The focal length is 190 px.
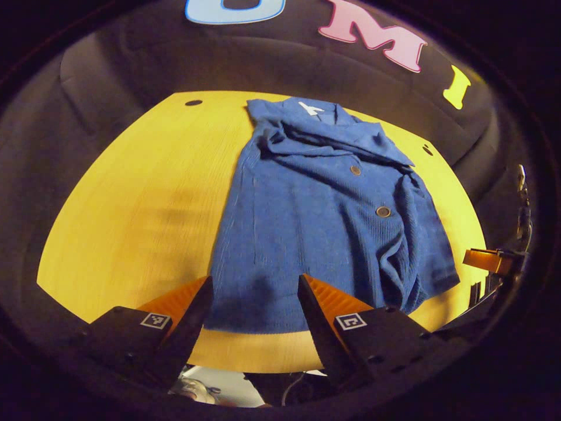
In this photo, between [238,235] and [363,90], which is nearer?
[238,235]

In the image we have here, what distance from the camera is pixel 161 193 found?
0.233 metres

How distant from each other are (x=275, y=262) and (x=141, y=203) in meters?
0.214

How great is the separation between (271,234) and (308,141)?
0.739 ft

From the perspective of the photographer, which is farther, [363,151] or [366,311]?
[363,151]

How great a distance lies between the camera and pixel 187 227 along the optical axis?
0.212 metres

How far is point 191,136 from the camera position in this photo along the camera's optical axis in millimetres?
323

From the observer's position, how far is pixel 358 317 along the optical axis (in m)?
0.073

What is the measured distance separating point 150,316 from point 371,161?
43.1cm

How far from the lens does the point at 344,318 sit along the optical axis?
0.074m

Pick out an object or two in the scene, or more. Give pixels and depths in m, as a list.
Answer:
- blue button-up shirt [314,222]: 0.247 m

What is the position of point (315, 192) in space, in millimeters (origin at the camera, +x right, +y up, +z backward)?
(55, 32, -281)

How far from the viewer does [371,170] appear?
0.337 m

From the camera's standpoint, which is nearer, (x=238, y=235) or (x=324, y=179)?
(x=238, y=235)

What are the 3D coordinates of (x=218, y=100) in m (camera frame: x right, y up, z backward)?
(-0.169, 0.374, -0.440)

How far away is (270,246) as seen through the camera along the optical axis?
216 millimetres

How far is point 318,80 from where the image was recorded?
0.460 m

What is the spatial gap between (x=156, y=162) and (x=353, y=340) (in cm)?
36.5
